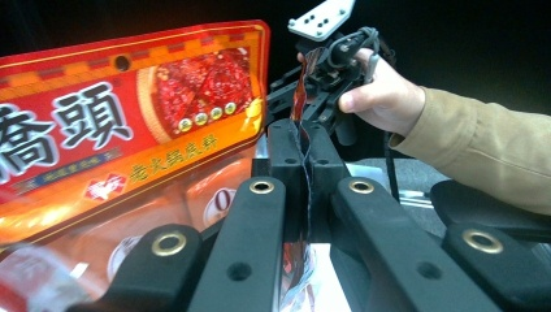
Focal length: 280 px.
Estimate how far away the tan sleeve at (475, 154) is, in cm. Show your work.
Actual size ~ 10.4 cm
Opposite edges: (468, 185), (487, 104)
Size in the image = sqrt((487 - 468)**2 + (185 - 104)**2) = 83 px
Depth = focal length * actual size / size in the image = 280 * 10.4 / 83 = 35.1 cm
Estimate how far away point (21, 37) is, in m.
1.01
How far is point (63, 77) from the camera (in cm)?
13.0
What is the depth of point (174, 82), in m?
0.17
